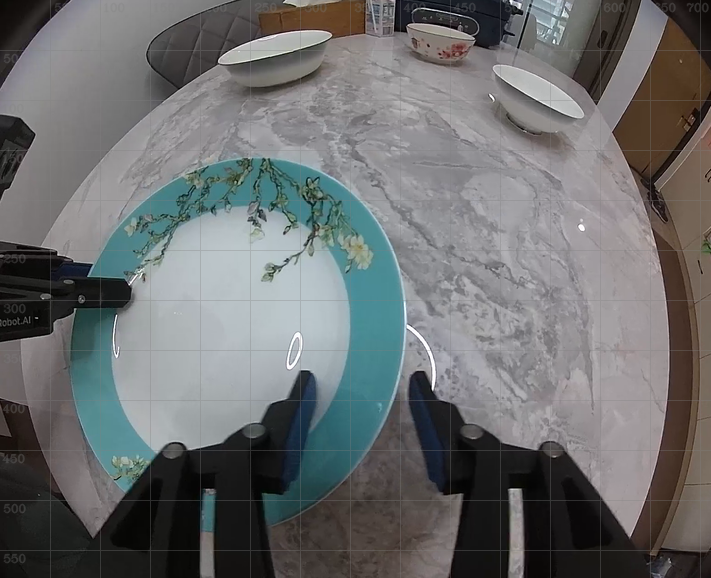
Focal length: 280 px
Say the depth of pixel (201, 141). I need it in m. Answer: Pixel (201, 141) sits about 0.254 meters away.
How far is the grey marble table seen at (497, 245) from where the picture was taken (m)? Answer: 0.187 meters or so.
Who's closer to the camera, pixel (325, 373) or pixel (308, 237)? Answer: pixel (325, 373)
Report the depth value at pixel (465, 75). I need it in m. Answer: It's about 0.332 meters away.
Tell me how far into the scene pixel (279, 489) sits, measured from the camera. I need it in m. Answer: Roughly 0.062 meters.
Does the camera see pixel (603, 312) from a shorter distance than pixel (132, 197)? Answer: yes
